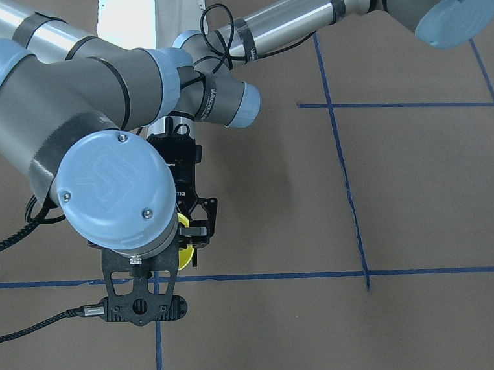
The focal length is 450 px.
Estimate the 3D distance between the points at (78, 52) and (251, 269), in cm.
53.8
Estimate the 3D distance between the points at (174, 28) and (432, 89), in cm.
62.7
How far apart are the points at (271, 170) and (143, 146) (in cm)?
68.6
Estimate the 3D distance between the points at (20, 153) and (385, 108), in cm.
93.0
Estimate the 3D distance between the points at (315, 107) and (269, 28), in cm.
28.4
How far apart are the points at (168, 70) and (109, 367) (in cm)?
52.3
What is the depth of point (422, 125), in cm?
101.1
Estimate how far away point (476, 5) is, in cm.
67.4
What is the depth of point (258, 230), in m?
0.886
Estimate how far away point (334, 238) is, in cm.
88.9
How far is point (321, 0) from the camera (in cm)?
78.1
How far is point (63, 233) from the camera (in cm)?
86.2
